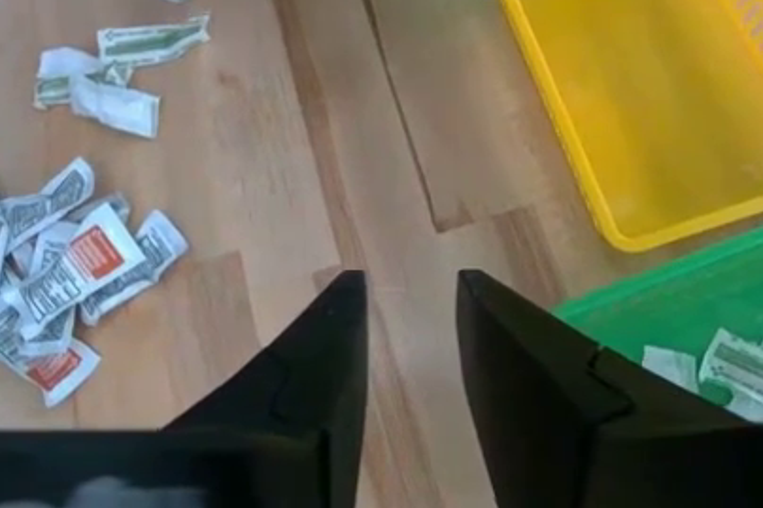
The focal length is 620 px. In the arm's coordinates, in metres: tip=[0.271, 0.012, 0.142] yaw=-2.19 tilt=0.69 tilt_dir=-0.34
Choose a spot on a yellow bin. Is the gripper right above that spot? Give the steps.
Yellow bin: at (741, 97)
Going straight down, the gripper lands at: (477, 352)
Error right in the image ~ 0.116 m
Error up in the image ~ 0.103 m
Image right, in the arm's axes = (cos(yaw), sin(yaw)) = (cos(-2.19), sin(-2.19)) = (-0.580, -0.814)
Image up, in the arm's axes = (-sin(yaw), cos(yaw)) = (0.814, -0.580)
Move = error right * image right + error up * image up = 0.116 * (-0.580, -0.814) + 0.103 * (0.814, -0.580) = (0.017, -0.154) m
Goal = tip + move = (0.271, 0.012) + (0.017, -0.154) = (0.288, -0.142) m
Length of the move = sqrt(0.017**2 + (-0.154)**2) = 0.155 m
Lined up (within 0.02 m)? 0.155 >= 0.02, so no
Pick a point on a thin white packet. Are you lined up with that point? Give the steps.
Thin white packet: at (102, 255)
Going straight down, the gripper lands at: (477, 352)
Error right in the image ~ -0.166 m
Error up in the image ~ 0.043 m
Image right, in the arm's axes = (cos(yaw), sin(yaw)) = (cos(-2.19), sin(-2.19)) = (-0.580, -0.814)
Image up, in the arm's axes = (-sin(yaw), cos(yaw)) = (0.814, -0.580)
Move = error right * image right + error up * image up = -0.166 * (-0.580, -0.814) + 0.043 * (0.814, -0.580) = (0.131, 0.110) m
Goal = tip + move = (0.271, 0.012) + (0.131, 0.110) = (0.402, 0.122) m
Length of the move = sqrt(0.131**2 + 0.110**2) = 0.171 m
Lined up (within 0.02 m)? 0.171 >= 0.02, so no
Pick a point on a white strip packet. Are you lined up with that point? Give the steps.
White strip packet: at (36, 210)
Going straight down, the gripper lands at: (477, 352)
Error right in the image ~ -0.205 m
Error up in the image ~ 0.066 m
Image right, in the arm's axes = (cos(yaw), sin(yaw)) = (cos(-2.19), sin(-2.19)) = (-0.580, -0.814)
Image up, in the arm's axes = (-sin(yaw), cos(yaw)) = (0.814, -0.580)
Move = error right * image right + error up * image up = -0.205 * (-0.580, -0.814) + 0.066 * (0.814, -0.580) = (0.173, 0.129) m
Goal = tip + move = (0.271, 0.012) + (0.173, 0.129) = (0.444, 0.141) m
Length of the move = sqrt(0.173**2 + 0.129**2) = 0.216 m
Lined up (within 0.02 m)? 0.216 >= 0.02, so no
